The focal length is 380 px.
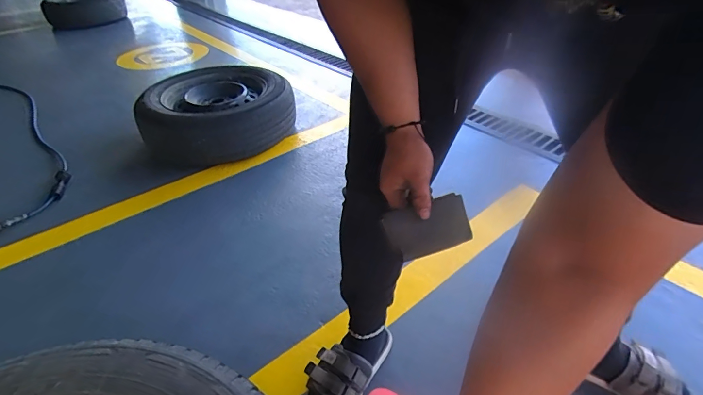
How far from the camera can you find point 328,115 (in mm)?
1835

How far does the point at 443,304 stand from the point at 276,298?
43.5 centimetres

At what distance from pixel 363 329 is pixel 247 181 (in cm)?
80.2

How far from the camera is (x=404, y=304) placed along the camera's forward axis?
0.948 m

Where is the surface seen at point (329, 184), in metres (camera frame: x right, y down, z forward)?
(-0.081, -0.049, 1.404)

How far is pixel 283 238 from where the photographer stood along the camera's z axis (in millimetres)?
1187

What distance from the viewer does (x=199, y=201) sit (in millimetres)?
1288

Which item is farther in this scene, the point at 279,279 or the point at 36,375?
the point at 279,279

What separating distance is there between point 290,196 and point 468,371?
40.09 inches

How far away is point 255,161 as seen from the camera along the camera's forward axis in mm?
1465

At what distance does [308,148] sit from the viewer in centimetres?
161.1

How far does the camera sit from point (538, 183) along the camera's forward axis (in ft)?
5.304

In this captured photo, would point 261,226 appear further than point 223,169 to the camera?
No

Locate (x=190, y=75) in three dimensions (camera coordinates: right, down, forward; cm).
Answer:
(-71.7, -54.2, 169.2)

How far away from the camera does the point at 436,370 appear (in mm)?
860

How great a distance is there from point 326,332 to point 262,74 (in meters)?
1.250

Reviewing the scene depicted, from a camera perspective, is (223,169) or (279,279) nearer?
(279,279)

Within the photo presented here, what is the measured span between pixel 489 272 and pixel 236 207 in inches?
32.04

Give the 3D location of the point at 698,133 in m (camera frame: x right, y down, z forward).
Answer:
(0.221, -0.041, 0.242)

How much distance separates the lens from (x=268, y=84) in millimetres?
1630

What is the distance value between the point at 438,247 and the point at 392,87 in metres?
0.224

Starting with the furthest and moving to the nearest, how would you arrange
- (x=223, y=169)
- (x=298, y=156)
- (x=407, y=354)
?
(x=298, y=156) > (x=223, y=169) > (x=407, y=354)

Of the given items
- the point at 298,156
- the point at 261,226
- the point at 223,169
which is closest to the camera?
the point at 261,226
